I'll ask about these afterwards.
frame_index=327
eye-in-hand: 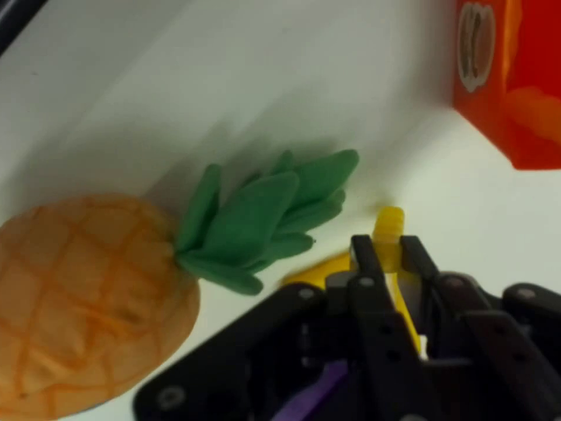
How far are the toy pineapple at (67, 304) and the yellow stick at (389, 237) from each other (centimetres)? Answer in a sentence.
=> The straight-line distance between the toy pineapple at (67, 304) and the yellow stick at (389, 237) is 11.9 centimetres.
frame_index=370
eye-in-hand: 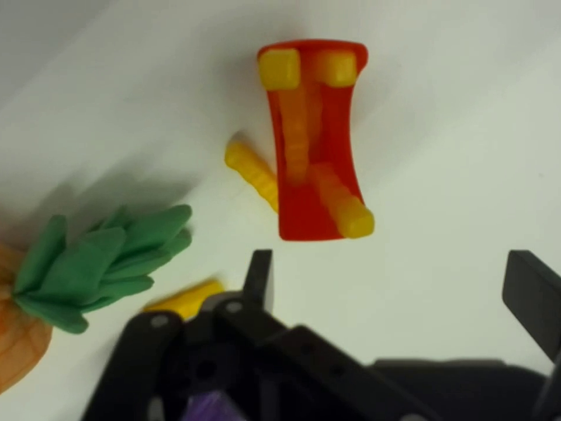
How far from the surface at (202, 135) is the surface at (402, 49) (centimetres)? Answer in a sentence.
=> The segment joining the surface at (402, 49) and the surface at (202, 135) has a length of 10.7 centimetres.
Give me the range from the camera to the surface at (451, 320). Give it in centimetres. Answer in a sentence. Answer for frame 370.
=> The range from the camera to the surface at (451, 320) is 28.3 centimetres.
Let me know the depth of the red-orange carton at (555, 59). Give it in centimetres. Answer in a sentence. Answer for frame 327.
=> From the lens, the red-orange carton at (555, 59) is about 15.0 centimetres away.
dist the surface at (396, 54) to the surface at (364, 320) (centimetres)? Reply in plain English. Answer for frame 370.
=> Straight-line distance, the surface at (396, 54) to the surface at (364, 320): 16.3 centimetres.
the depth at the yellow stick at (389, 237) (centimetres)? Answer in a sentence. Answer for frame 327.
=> The yellow stick at (389, 237) appears at a camera distance of 16.9 centimetres.
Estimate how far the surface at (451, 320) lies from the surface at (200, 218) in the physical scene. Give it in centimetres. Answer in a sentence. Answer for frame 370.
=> The distance from the surface at (200, 218) to the surface at (451, 320) is 17.9 centimetres.
